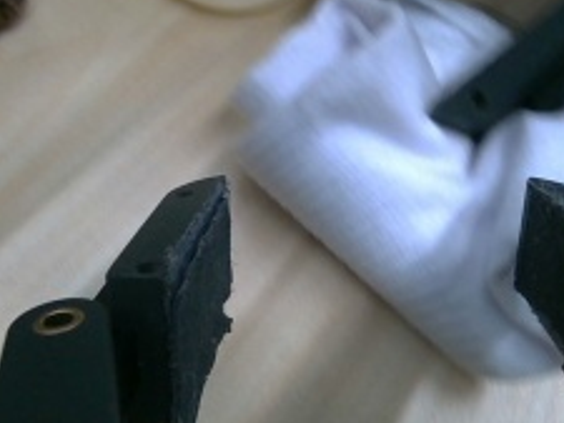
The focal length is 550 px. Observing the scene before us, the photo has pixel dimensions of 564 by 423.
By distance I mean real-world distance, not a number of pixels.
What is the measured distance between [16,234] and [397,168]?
0.09 meters

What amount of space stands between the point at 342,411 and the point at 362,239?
0.04m

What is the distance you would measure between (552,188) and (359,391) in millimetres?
64

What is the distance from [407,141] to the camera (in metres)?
0.10

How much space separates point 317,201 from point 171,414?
0.06 m

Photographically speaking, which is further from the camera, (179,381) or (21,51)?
(21,51)

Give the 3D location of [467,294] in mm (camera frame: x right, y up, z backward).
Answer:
(35, -15, -99)

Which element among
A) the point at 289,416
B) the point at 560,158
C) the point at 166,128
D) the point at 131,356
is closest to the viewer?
the point at 131,356

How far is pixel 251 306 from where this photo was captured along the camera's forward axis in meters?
0.13

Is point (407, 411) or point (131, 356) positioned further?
point (407, 411)

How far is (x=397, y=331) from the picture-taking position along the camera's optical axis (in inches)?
5.06

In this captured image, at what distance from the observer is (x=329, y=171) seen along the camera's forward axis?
111mm

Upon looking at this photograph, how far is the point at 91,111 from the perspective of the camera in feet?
0.49

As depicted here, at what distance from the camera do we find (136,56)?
0.520 feet

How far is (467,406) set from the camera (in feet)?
0.40

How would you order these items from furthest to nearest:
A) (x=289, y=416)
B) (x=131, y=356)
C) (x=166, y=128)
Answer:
(x=166, y=128) > (x=289, y=416) > (x=131, y=356)

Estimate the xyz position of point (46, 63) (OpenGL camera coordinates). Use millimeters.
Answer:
(-65, 41, -154)

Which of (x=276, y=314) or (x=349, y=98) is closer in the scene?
(x=349, y=98)

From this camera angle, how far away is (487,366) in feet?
0.37

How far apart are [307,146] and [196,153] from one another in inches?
1.84

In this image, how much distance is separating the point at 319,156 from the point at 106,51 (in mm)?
83

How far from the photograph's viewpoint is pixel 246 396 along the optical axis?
11.9 centimetres

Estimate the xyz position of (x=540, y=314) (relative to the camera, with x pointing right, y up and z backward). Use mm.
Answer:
(41, -16, -84)
